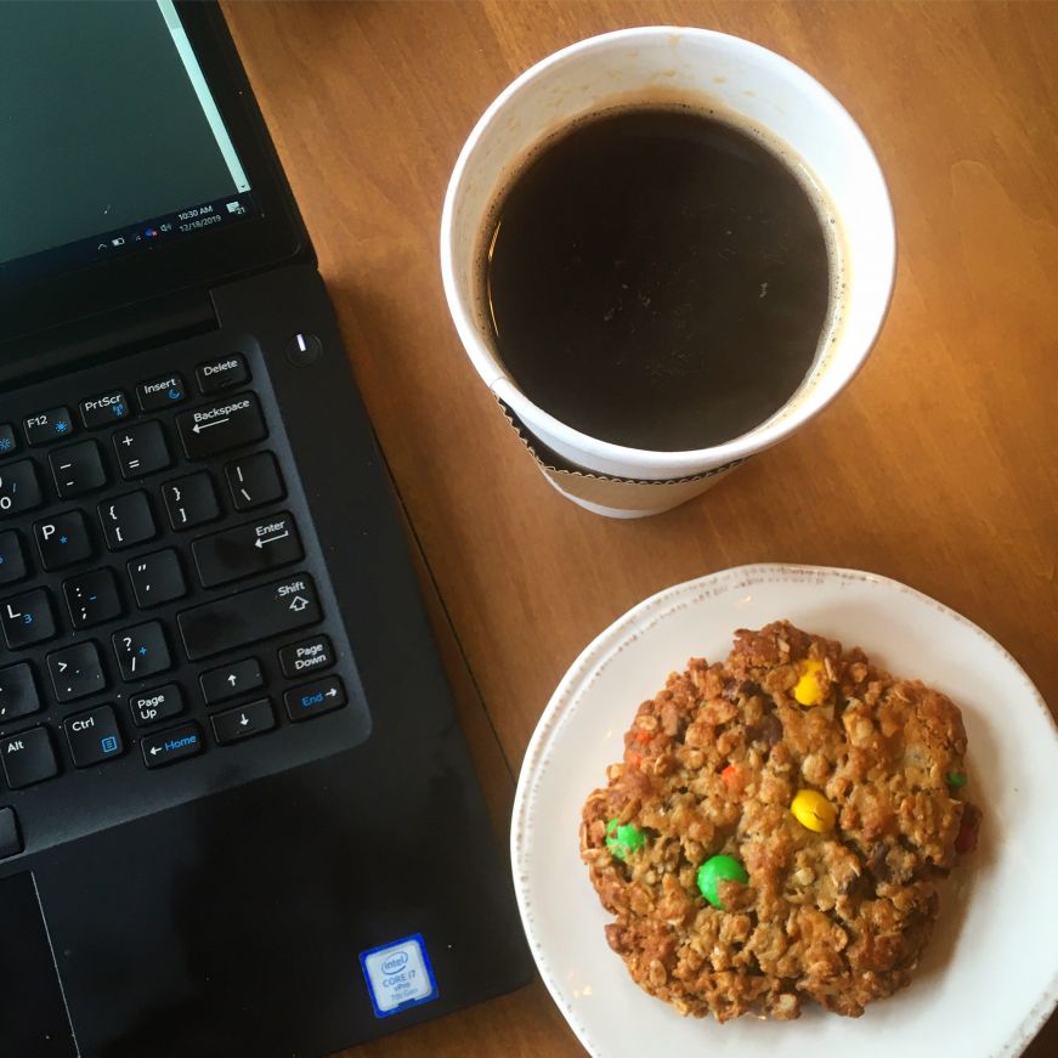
distance from the cup rim at pixel <589, 441> to the oatmeal cookie at pixel <778, 829>	11.8 centimetres
distance from the white cup at pixel <754, 109> to the enter key at pixel <247, 549>	17.0 centimetres
distance from the arrow key at pixel <243, 722> to the black keyboard key at pixel <249, 616>	2.8 centimetres
distance from the spot at pixel <208, 501> to the spot at pixel <623, 787>	13.1 centimetres
distance from the spot at pixel <952, 348> to the spot at pixel <952, 169>	5.2 centimetres
the black keyboard key at pixel <249, 616> depth value	39.6 centimetres
measured depth of the enter key at pixel <247, 549>	39.7 centimetres
